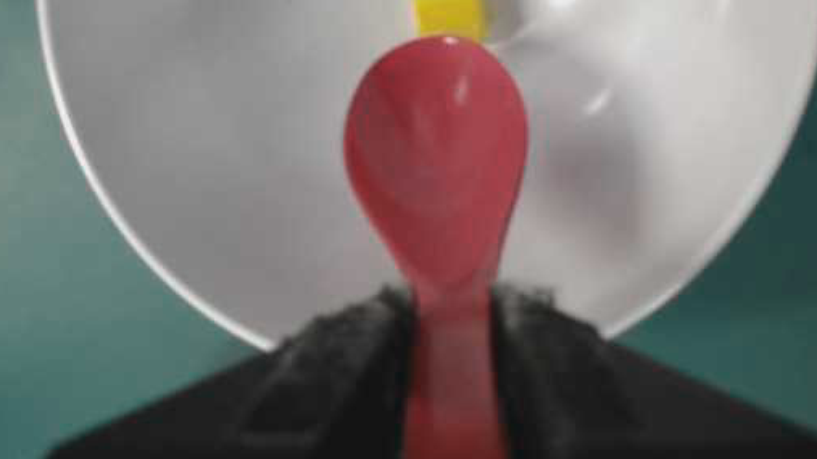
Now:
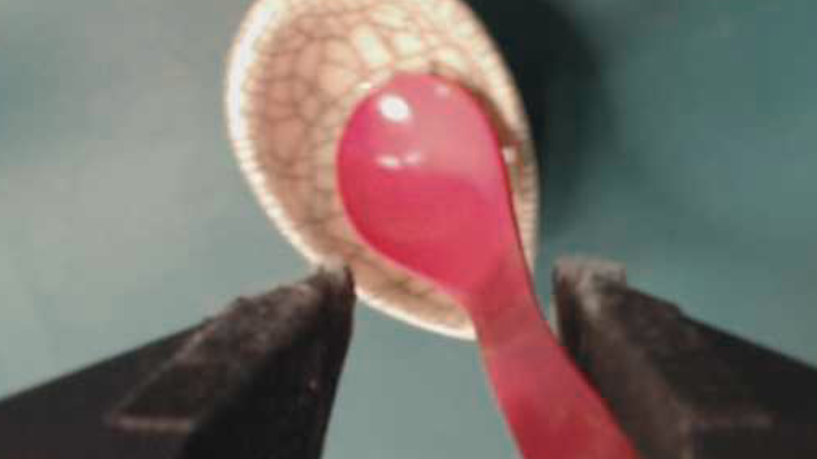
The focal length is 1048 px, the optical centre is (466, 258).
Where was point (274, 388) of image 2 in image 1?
on the gripper
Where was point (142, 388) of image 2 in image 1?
on the gripper
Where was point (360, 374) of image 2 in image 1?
out of view
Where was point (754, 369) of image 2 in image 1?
on the gripper
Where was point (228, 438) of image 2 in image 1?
on the gripper
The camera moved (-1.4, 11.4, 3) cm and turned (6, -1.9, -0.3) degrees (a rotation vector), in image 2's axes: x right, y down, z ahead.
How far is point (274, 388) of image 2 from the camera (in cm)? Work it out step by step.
Same point in image 1: it moves with the camera, so can't triangulate
Estimated depth ≈ 12.4 cm
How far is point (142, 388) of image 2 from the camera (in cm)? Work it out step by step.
Same point in image 1: it moves with the camera, so can't triangulate
Estimated depth ≈ 10.1 cm
